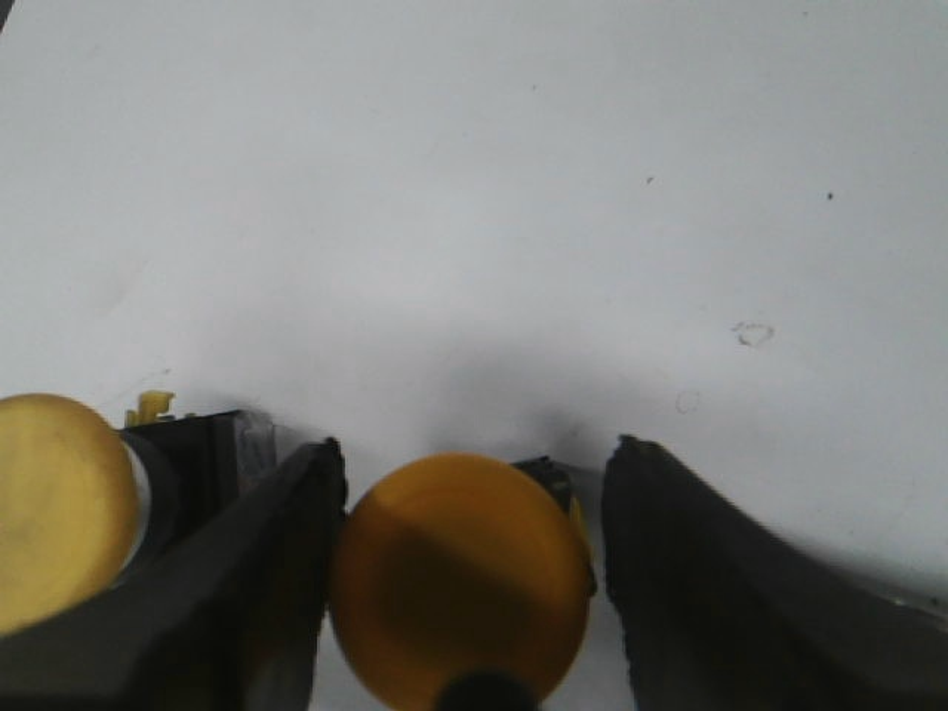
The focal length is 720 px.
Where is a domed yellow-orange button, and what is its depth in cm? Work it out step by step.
Pixel: (456, 581)
Edges: (331, 589), (592, 571)
Size in the image = √((592 − 331)² + (589 − 571)²) = 262 px
True size ≈ 3.9 cm
Depth = focal length × true size / size in the image = 720 × 3.9 / 262 = 10.7 cm
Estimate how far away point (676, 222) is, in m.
0.188
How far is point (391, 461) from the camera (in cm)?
18.5
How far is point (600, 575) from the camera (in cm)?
17.4
